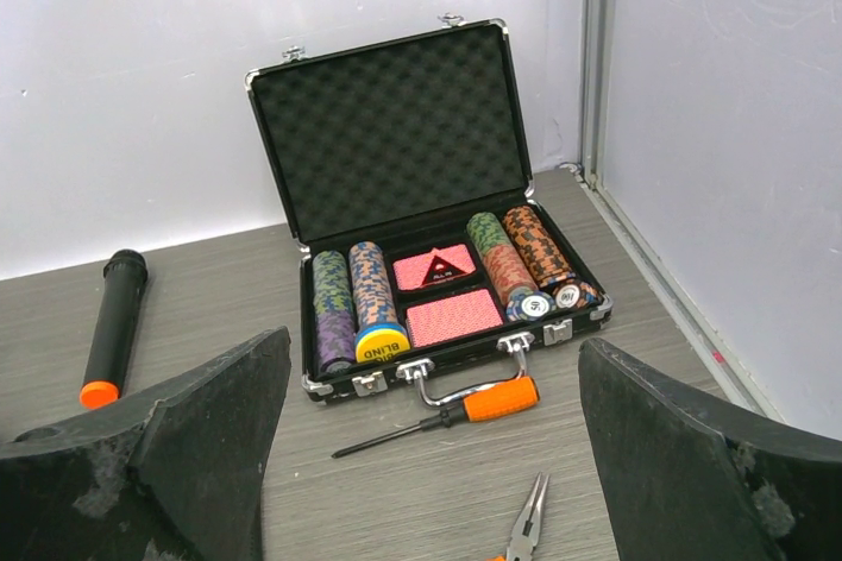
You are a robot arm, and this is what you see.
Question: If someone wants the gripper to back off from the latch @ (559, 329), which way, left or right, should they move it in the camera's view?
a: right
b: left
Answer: b: left

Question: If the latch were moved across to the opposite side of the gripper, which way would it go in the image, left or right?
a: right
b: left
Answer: b: left

